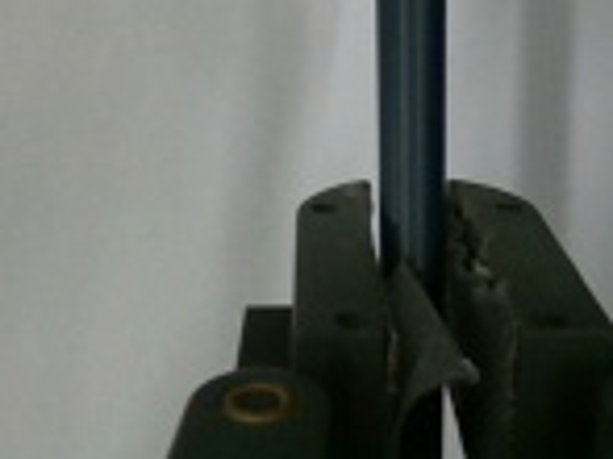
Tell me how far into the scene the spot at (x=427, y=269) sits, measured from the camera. Roughly 9.5 cm
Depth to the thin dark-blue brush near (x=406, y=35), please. Roughly 9.2 cm
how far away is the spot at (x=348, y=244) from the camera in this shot Roughly 9.3 cm
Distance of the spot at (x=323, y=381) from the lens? Roughly 7.6 cm
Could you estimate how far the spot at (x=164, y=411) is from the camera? Roughly 14.8 cm
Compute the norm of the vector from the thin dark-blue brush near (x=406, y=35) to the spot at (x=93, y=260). Roughly 8.3 cm
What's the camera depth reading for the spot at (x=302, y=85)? Roughly 15.7 cm
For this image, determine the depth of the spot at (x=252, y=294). Roughly 14.9 cm
